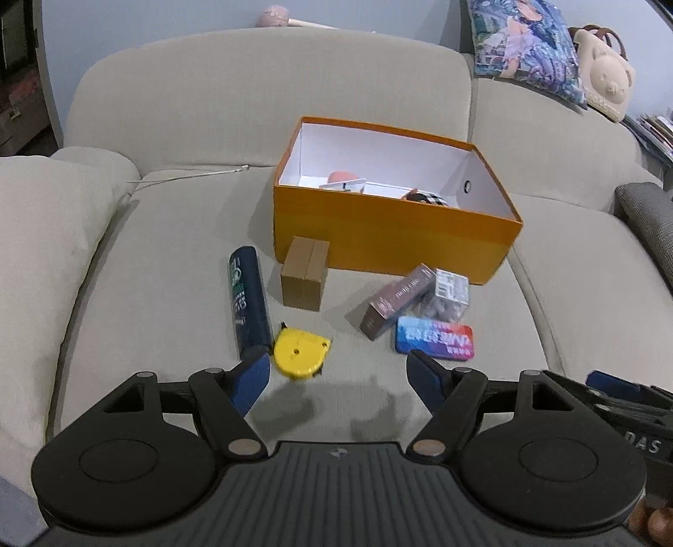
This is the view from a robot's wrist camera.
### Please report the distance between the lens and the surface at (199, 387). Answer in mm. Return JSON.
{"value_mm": 85}

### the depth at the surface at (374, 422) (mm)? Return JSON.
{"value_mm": 287}

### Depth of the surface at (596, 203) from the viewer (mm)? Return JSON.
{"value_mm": 678}

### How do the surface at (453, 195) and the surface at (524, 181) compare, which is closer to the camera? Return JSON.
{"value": "surface at (453, 195)"}

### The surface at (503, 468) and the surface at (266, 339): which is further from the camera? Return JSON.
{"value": "surface at (266, 339)"}

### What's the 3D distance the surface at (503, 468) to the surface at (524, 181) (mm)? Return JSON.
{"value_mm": 785}

